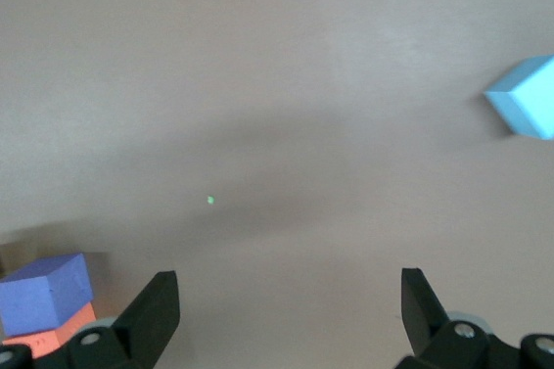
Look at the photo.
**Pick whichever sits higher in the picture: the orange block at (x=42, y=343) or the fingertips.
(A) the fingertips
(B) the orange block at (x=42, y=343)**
(A)

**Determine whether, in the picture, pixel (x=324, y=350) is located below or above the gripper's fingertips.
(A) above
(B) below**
(B)

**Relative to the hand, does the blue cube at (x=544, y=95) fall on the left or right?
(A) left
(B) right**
(B)

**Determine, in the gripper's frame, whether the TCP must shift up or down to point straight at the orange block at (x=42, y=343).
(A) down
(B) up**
(A)

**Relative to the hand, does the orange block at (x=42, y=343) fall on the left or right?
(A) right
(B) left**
(B)

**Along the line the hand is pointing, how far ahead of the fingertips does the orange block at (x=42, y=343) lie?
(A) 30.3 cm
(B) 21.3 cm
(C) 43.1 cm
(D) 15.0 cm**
(B)

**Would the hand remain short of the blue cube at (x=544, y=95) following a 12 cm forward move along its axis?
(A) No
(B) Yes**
(B)

